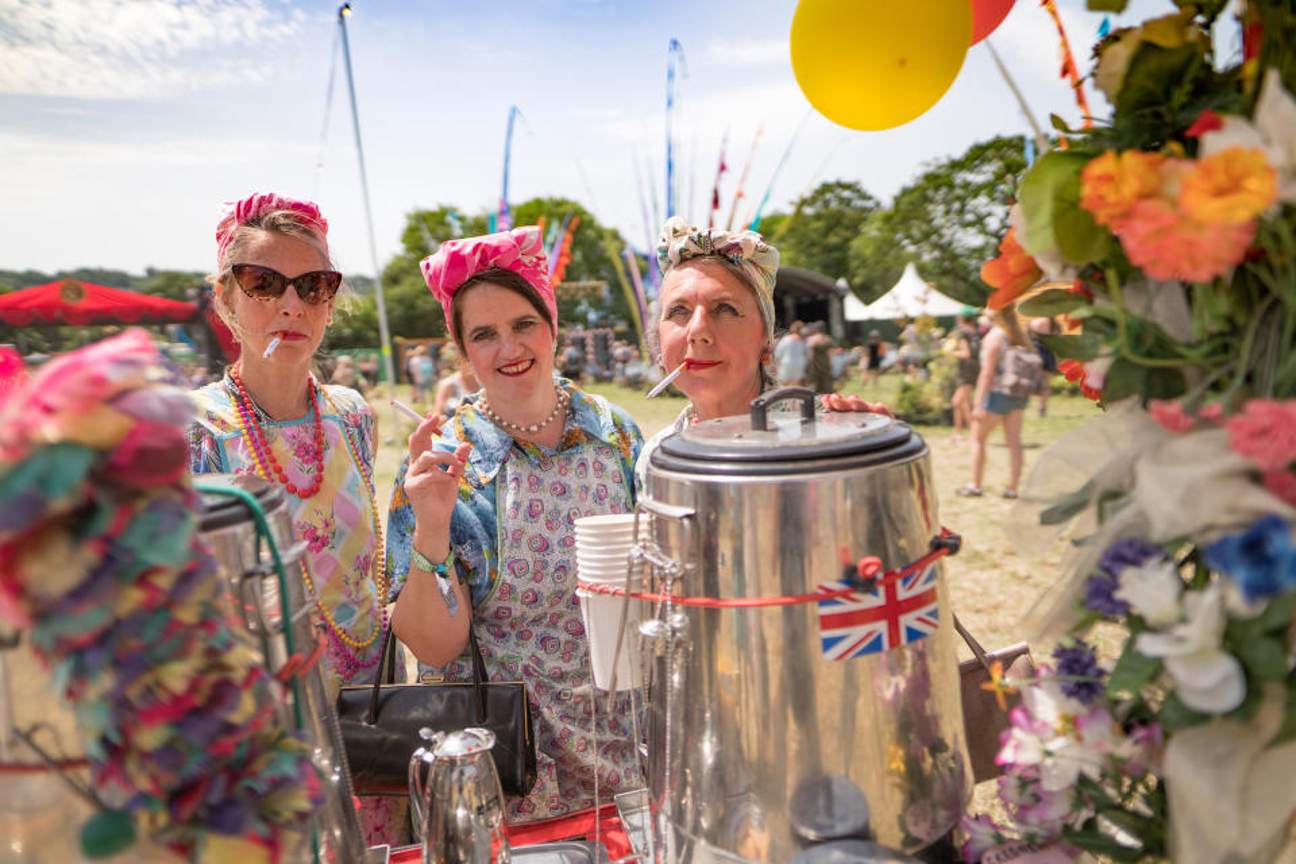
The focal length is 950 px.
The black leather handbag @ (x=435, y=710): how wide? 0.8 feet
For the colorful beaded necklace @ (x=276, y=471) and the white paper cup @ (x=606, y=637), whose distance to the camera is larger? the colorful beaded necklace
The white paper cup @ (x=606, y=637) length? 0.4 feet
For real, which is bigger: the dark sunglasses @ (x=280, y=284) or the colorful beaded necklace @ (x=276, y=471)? the colorful beaded necklace
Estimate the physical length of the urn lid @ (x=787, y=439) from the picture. 0.8 feet
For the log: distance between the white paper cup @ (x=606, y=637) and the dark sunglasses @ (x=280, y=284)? 2.7 feet
